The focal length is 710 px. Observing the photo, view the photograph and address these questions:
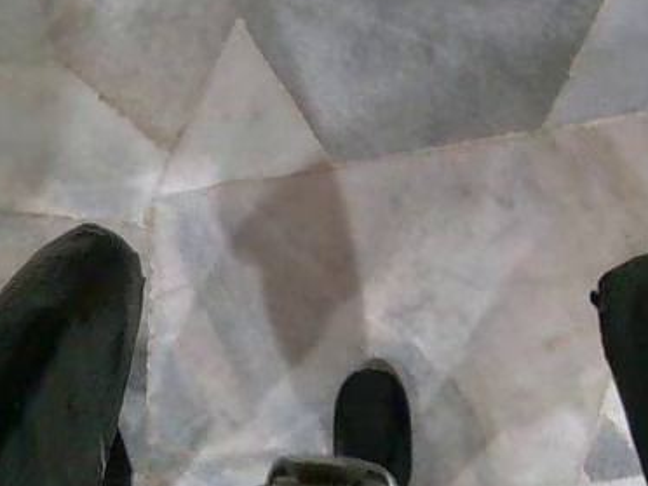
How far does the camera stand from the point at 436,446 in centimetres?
61.1

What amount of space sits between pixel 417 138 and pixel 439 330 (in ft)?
0.559

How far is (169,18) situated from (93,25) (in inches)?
3.09

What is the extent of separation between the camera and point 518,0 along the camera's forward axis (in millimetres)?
624

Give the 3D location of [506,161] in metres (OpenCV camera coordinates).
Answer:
(0.158, -0.072, 0.615)

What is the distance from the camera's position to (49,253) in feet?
0.295

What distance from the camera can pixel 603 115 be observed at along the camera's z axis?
1.991 ft

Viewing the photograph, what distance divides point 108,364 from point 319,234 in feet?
1.813

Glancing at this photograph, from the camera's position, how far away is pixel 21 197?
26.60 inches

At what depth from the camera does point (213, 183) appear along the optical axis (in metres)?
0.652

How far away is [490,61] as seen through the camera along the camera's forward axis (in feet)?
2.044

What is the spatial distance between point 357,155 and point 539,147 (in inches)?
6.22

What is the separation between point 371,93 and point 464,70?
8.4cm

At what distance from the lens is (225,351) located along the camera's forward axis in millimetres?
639

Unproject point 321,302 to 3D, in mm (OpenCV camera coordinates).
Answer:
(-3, 53, 631)

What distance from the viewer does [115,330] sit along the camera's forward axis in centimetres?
8.5

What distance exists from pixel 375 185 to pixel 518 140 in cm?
13.0

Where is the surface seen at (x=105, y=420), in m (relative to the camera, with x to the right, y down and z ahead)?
(-0.026, 0.021, 0.082)
